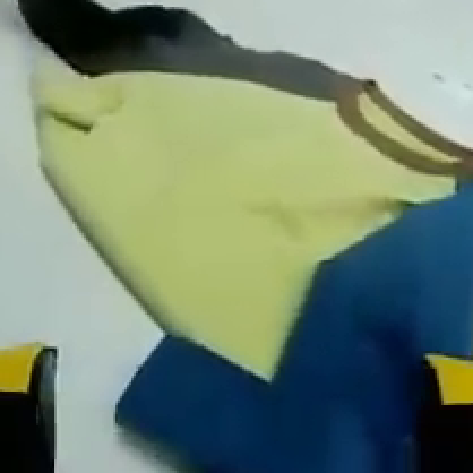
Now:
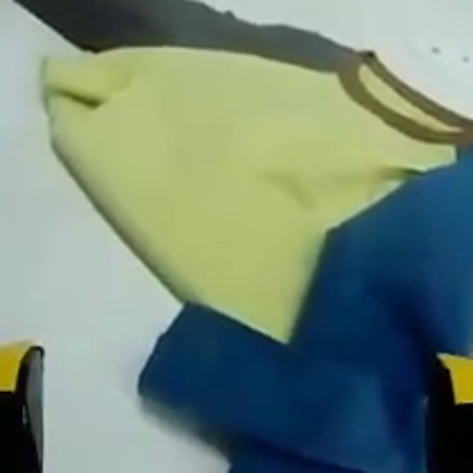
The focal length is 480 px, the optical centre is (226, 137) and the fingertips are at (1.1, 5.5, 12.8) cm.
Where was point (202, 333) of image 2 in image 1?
[182, 365]
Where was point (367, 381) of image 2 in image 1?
[351, 418]
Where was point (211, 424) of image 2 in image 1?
[188, 458]
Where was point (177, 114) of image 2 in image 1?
[170, 141]
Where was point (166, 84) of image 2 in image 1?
[159, 110]
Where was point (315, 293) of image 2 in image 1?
[302, 327]
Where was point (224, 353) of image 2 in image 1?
[204, 386]
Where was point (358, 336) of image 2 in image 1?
[345, 372]
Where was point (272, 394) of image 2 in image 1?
[252, 430]
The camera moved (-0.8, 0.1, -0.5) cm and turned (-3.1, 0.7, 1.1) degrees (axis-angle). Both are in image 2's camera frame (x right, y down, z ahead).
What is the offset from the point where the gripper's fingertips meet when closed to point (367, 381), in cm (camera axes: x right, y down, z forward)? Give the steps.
Match in image 1: (351, 418)
Lens distortion: large, but it mostly cancels out here
Corrected for the turn = (351, 418) rotated by (3.1, -0.7, -1.1) degrees = (346, 381)
Disparity in x = 346 - 367 = -21 px
Pixels from centre = 346 - 226 = 120 px
Depth = (focal length · move right - pixels from centre · move ahead) / disparity = (480 · (-0.8) - 120 · (-0.5)) / (-21) = (-384 - (-60)) / (-21) = -324 / (-21) = 15.4 cm
Right of the camera ≈ 5.2 cm
Down from the camera ≈ 8.9 cm
Offset = (right, down, depth) - fingertips = (5.2, 8.9, 15.4) - (1.1, 5.5, 12.8) = (4.1, 3.4, 2.6) cm
Would the fingertips close on that exact spot? no
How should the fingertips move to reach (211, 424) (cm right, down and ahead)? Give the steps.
Match in image 1: (188, 458)
Lens distortion: too large to triangulate
Depth ≈ 15.3 cm
Right of the camera ≈ -0.5 cm
Down from the camera ≈ 10.5 cm
Offset = (right, down, depth) - fingertips = (-0.5, 10.5, 15.3) - (1.1, 5.5, 12.8) = (-1.6, 5.0, 2.5) cm
Would the fingertips close on that exact spot? no
